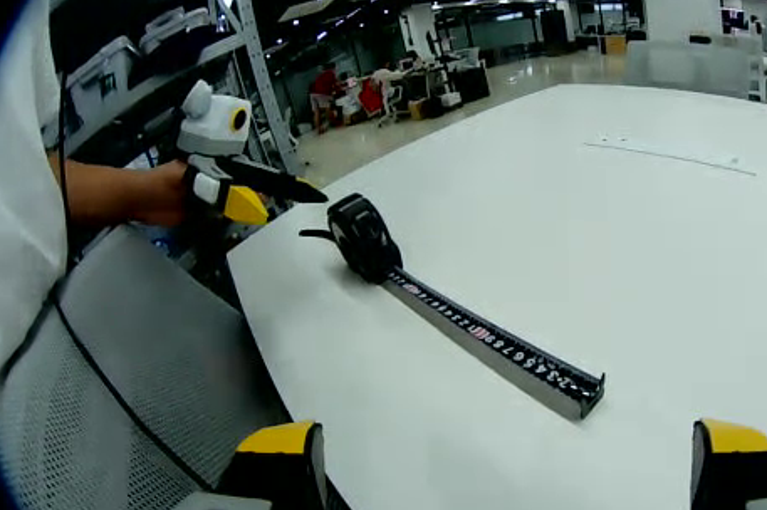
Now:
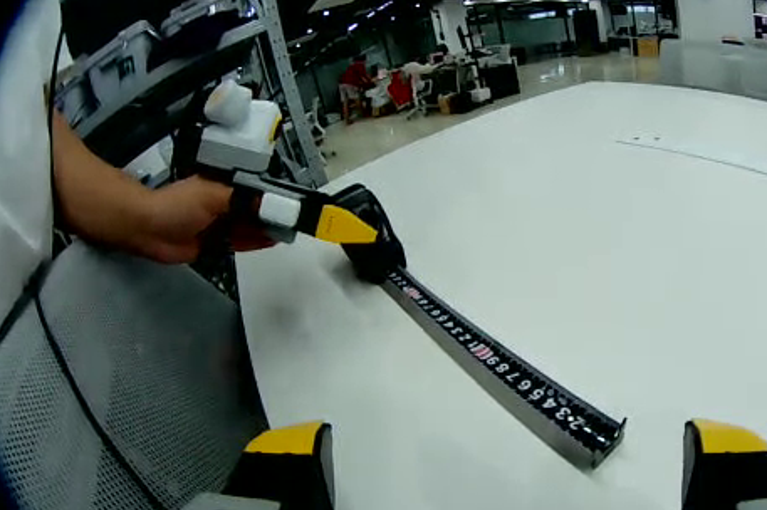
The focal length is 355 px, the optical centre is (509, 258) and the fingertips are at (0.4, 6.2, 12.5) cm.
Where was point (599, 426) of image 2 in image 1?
[583, 383]
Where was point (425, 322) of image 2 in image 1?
[430, 316]
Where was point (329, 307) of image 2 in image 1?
[335, 306]
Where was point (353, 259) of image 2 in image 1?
[350, 262]
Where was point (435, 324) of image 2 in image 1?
[438, 315]
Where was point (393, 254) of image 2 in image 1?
[390, 256]
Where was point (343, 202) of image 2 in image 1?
[344, 210]
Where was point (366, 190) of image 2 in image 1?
[364, 199]
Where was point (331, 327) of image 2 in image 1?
[339, 325]
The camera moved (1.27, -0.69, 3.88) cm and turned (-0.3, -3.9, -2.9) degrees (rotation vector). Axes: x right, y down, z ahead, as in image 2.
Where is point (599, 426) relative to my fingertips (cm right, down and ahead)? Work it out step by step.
In image 1: (583, 383)
Lens distortion: too large to triangulate
Depth by eye ≈ 16.2 cm
Right of the camera ≈ 4.6 cm
Down from the camera ≈ 8.5 cm
From the fingertips = (right, down, depth) − fingertips = (4.6, 8.5, 16.2) − (0.4, 6.2, 12.5) = (4.2, 2.3, 3.7) cm
If I closed now, would that point be between the fingertips? no
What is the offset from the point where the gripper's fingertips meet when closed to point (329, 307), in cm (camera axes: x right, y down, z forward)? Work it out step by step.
In image 1: (335, 306)
Lens distortion: large, but it mostly cancels out here
With the camera's turn undone = (335, 306) rotated by (0.3, 3.9, 2.9) degrees = (362, 295)
Disparity in x = 362 − 329 = 33 px
Pixels from centre = 362 − 509 = -147 px
Depth = (focal length × move right − pixels from centre × move ahead) / disparity = (355 × 1.27 − (-147) × 3.88) / 33 = (450.85 − (-570.36)) / 33 = 1021.21 / 33 = 30.9 cm
Right of the camera ≈ -17.3 cm
Down from the camera ≈ 4.7 cm
From the fingertips = (right, down, depth) − fingertips = (-17.3, 4.7, 30.9) − (0.4, 6.2, 12.5) = (-17.7, -1.5, 18.4) cm
If I closed now, would that point be between the fingertips? no
